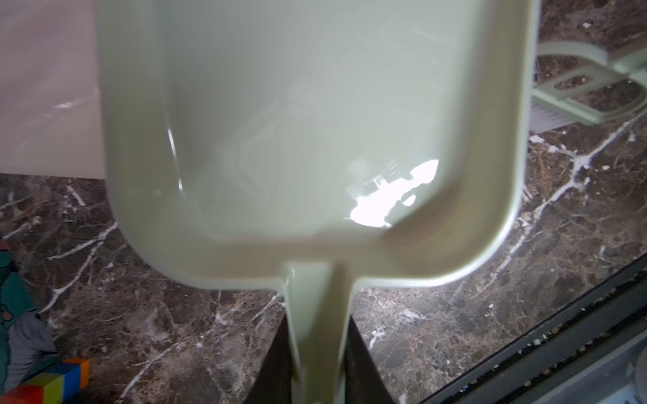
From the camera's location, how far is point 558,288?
25.7 centimetres

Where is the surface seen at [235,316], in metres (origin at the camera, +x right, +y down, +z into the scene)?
(-0.106, 0.148, 0.296)

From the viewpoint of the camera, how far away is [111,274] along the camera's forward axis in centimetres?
31.8

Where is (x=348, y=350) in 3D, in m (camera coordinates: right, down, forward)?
(0.010, 0.047, 0.073)

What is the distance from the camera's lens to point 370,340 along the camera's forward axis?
0.276m

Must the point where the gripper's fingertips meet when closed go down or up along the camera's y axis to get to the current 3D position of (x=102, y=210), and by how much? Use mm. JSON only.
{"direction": "up", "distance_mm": 31}

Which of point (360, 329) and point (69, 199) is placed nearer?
point (360, 329)

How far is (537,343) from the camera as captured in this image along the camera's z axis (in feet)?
0.848

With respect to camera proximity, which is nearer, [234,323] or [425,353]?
[425,353]

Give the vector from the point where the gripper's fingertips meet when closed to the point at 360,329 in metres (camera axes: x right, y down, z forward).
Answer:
(0.053, 0.103, 0.184)

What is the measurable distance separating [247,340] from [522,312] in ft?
1.084

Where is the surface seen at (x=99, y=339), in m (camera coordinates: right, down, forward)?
(-0.302, 0.188, 0.316)

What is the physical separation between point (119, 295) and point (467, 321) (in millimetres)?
454

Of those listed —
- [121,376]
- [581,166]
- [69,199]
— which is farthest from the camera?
[69,199]

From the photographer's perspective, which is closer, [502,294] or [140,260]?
[502,294]

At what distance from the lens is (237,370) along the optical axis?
0.292 metres

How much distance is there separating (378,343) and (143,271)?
324 mm

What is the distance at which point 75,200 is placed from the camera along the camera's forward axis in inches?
12.98

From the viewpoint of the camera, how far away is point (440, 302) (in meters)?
0.270

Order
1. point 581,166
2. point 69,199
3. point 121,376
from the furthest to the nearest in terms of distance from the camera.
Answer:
point 69,199
point 121,376
point 581,166

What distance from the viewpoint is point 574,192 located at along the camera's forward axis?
260 mm

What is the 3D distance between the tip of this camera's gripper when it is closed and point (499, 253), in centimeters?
27.5

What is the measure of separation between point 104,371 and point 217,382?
0.542 feet

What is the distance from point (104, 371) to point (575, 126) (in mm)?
666

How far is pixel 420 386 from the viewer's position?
0.268m

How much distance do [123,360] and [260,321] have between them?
0.203 metres

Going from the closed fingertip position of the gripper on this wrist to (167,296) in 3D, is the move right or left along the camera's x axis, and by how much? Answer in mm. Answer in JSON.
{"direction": "left", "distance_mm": 202}
